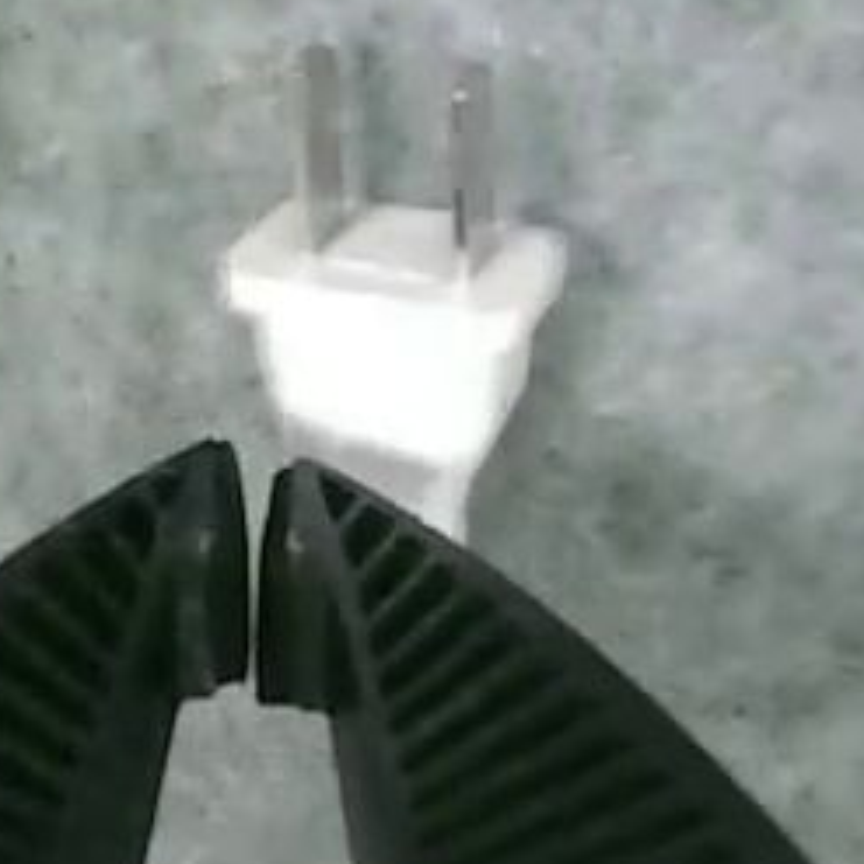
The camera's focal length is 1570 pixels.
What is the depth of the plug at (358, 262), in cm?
13.1
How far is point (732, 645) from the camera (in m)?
0.144
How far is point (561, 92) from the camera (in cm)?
12.2
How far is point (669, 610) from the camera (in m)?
0.143
